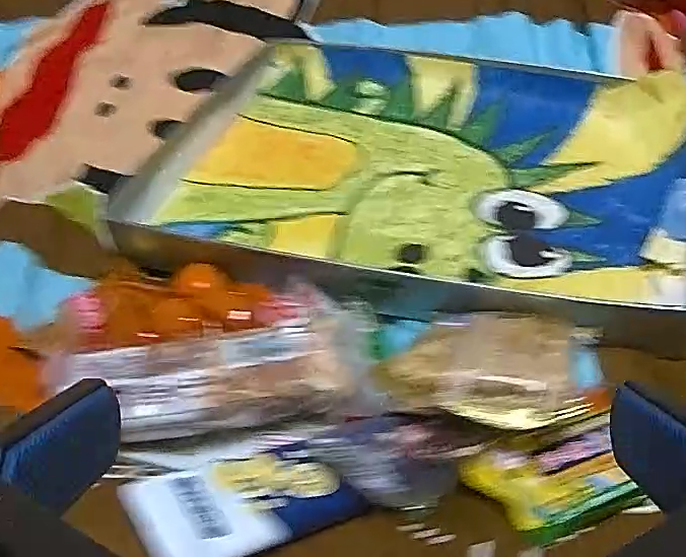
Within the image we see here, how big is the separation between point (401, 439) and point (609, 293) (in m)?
0.171

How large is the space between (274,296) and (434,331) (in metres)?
0.087

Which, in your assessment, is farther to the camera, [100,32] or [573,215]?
[100,32]

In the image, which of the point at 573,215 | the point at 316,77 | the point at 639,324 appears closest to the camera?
the point at 639,324

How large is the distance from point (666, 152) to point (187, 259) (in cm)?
32.2

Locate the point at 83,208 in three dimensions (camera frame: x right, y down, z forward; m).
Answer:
(-0.182, -0.047, 0.509)

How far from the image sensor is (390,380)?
0.303 m

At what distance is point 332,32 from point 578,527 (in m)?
0.477

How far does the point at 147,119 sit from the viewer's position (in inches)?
22.45

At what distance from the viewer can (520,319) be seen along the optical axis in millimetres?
353

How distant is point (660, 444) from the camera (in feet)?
0.363

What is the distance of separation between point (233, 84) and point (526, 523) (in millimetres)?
429

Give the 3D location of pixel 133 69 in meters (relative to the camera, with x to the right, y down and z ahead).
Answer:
(-0.176, -0.171, 0.599)

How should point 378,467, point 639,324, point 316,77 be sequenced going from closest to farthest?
point 378,467 < point 639,324 < point 316,77

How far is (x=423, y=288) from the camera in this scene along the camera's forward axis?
37.9 centimetres

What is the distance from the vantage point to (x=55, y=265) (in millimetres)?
441

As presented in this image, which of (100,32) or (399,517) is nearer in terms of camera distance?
(399,517)

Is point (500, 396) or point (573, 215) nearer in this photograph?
point (500, 396)

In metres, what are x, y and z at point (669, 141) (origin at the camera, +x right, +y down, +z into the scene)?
(0.226, -0.092, 0.485)

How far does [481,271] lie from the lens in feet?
1.388

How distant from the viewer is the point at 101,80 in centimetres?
59.2

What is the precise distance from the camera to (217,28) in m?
0.617

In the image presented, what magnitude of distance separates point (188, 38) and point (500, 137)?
0.279 meters
